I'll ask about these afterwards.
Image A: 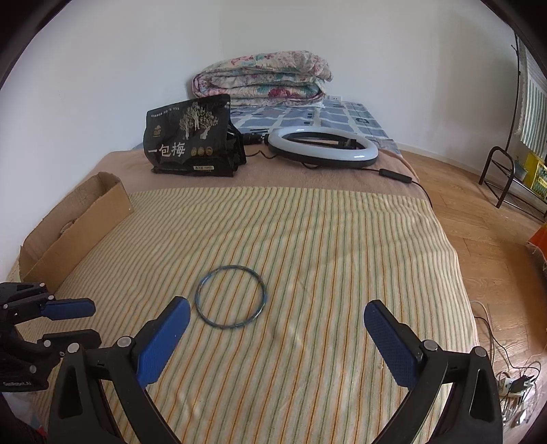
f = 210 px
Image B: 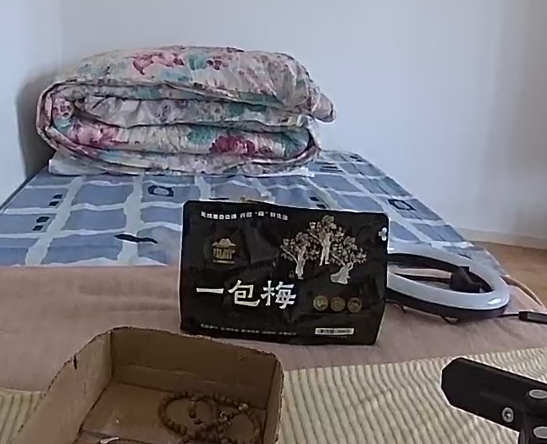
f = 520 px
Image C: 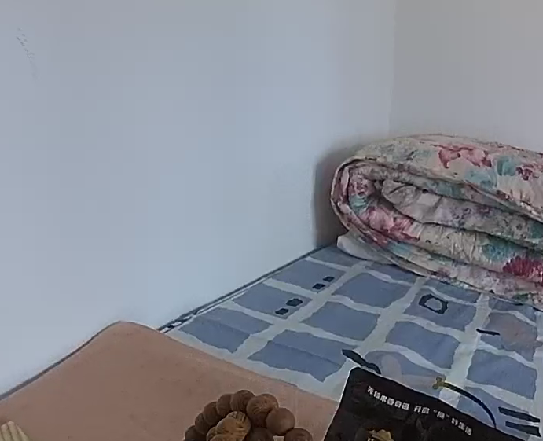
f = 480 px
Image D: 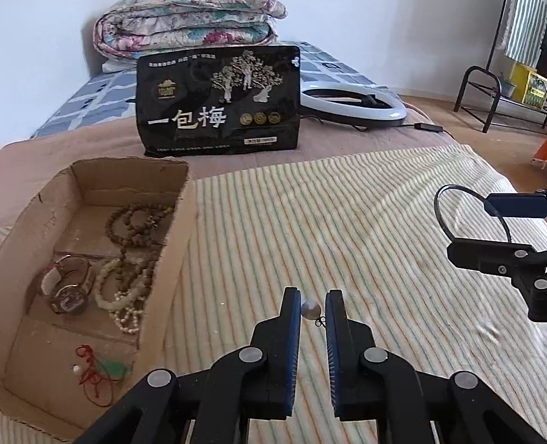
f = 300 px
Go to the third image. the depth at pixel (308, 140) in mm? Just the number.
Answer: 1105
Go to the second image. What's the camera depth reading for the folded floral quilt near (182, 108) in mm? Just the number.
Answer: 1278
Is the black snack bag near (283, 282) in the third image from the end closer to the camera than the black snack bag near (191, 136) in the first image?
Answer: nope
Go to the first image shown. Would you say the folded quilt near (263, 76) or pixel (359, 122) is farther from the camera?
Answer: folded quilt near (263, 76)
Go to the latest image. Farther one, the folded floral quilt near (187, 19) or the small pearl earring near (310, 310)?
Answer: folded floral quilt
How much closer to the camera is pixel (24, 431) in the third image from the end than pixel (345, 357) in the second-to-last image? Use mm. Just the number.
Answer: 383
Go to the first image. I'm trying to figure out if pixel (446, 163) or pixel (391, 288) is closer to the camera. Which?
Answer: pixel (391, 288)
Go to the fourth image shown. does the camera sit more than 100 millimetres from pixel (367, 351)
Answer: nope
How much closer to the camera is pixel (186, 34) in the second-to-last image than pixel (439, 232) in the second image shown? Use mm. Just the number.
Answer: 411
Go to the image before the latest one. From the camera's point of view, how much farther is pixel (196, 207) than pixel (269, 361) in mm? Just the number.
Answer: 133
